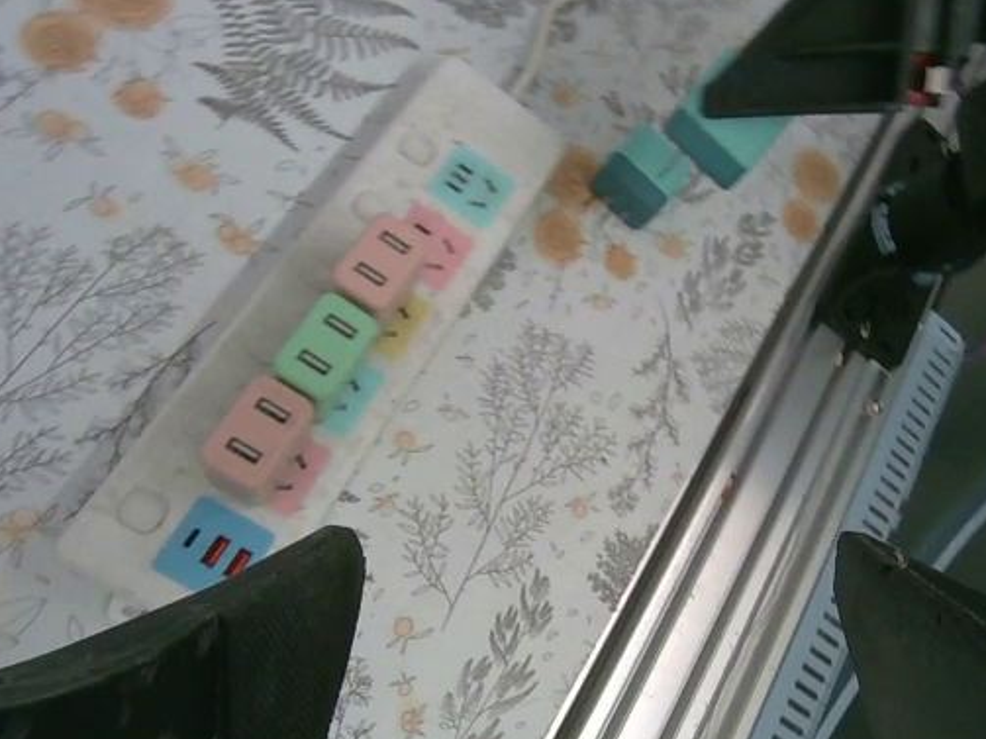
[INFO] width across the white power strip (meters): 0.077
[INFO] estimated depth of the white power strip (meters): 0.384
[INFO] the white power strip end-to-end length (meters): 0.297
